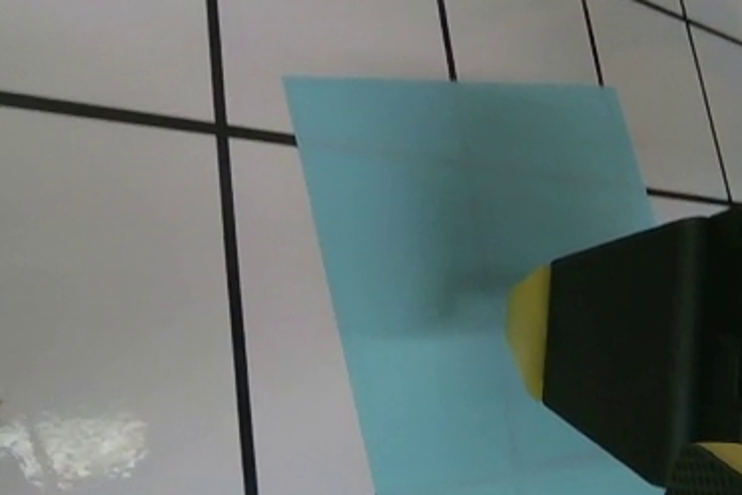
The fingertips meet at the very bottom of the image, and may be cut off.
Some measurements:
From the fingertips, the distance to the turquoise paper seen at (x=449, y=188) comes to 181 millimetres.
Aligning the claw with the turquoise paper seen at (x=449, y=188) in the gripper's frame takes 55 millimetres right and 43 millimetres down.
